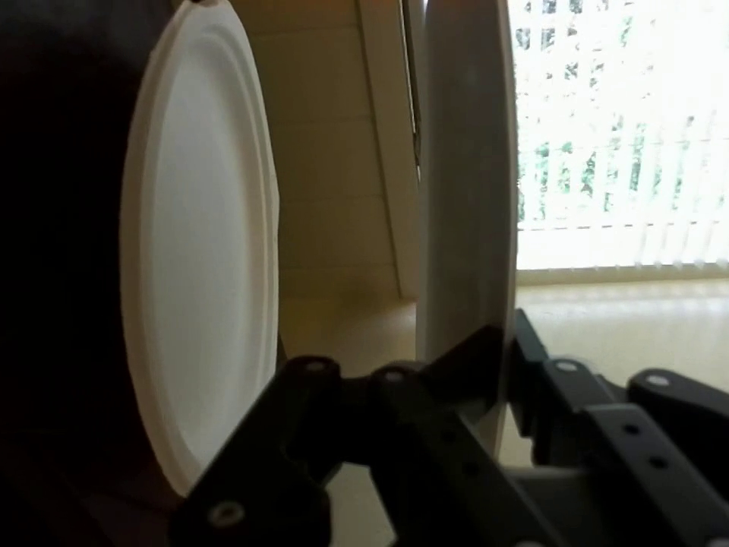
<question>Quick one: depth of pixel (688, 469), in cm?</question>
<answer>8.4</answer>
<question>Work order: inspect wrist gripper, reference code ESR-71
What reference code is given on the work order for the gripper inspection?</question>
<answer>ESR-71</answer>
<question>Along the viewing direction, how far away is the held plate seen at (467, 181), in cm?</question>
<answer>15.6</answer>
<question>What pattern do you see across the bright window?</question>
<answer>Thin parallel stripes</answer>
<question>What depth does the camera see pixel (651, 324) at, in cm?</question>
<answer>52.3</answer>
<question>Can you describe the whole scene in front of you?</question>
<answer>The view is turned on its side, with a white plate resting on a dark surface at the left. Your black gripper is holding a thin, pale item seen nearly edge-on. Behind it are a light-coloured wall and a bright window with greenery outside.</answer>
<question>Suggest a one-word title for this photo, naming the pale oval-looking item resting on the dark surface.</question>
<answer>Plate</answer>
